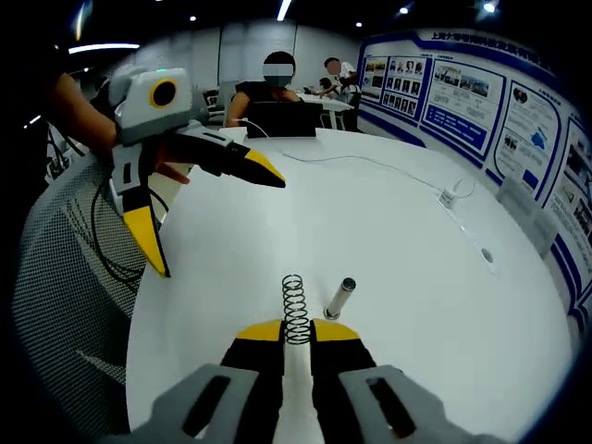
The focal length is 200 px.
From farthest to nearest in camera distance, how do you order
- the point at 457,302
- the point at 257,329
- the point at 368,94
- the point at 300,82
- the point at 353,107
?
the point at 300,82 → the point at 368,94 → the point at 353,107 → the point at 457,302 → the point at 257,329

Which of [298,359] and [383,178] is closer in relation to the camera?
[298,359]

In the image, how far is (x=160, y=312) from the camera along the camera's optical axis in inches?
6.02

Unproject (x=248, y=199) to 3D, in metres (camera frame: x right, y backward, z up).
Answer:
(-0.083, -0.307, 0.049)

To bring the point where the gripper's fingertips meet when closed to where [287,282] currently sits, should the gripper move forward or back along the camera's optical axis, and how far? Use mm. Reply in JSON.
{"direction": "forward", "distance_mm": 78}

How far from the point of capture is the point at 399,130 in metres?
2.609

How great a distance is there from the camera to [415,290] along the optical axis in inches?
8.08

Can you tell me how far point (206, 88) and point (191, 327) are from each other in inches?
188.34

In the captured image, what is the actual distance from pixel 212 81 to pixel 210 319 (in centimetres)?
476.8

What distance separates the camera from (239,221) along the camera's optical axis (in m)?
0.266

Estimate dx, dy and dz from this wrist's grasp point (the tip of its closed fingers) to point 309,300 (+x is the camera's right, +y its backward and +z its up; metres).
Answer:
(0.006, -0.065, -0.011)

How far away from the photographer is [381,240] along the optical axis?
0.872ft

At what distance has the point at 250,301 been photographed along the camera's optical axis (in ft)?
0.600

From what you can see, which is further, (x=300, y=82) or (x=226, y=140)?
(x=300, y=82)

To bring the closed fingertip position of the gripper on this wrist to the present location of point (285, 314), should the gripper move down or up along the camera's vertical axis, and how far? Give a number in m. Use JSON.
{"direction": "down", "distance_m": 0.020}

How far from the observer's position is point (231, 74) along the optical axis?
10.043 feet

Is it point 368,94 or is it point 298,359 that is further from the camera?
point 368,94

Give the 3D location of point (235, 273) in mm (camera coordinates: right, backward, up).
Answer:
(-71, -205, -49)

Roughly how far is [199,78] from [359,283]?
4.881 m

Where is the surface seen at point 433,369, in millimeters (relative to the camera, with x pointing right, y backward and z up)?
(142, -129, -149)

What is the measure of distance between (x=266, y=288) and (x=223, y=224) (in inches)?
4.64

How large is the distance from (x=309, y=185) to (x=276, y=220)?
11.9cm

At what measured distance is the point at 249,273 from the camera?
207 mm

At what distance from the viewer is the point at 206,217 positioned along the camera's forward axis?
0.265 metres

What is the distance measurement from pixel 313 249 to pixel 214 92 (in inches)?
182.94

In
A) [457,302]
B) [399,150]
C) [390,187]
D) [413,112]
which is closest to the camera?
[457,302]

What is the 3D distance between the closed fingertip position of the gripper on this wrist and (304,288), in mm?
76
